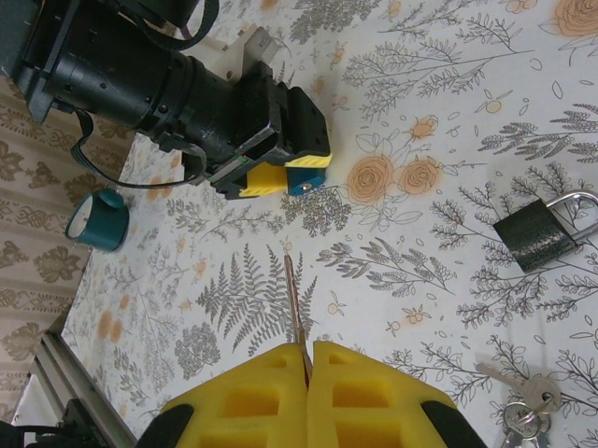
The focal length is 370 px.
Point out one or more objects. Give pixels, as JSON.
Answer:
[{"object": "key", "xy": [292, 302]}]

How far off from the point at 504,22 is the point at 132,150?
57.5 centimetres

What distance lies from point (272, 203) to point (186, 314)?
156mm

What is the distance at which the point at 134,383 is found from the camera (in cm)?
41.9

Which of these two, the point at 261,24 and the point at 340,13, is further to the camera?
the point at 261,24

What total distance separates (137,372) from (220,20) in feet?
1.658

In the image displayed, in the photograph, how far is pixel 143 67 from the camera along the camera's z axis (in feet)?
0.646

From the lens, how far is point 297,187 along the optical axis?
31.7cm

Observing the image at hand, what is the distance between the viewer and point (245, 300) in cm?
33.8

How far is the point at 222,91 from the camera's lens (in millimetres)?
234

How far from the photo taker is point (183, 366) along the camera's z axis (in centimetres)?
37.0

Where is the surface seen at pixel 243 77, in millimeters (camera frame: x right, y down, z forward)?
(-40, -101, 252)

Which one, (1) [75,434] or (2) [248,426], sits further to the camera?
(1) [75,434]

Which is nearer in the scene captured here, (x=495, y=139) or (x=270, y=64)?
(x=495, y=139)

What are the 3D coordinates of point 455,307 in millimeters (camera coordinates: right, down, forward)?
(93, 51, 219)

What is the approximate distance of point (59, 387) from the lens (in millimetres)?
546

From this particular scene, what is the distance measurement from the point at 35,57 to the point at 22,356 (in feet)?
2.172

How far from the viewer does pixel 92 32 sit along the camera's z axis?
7.14 inches
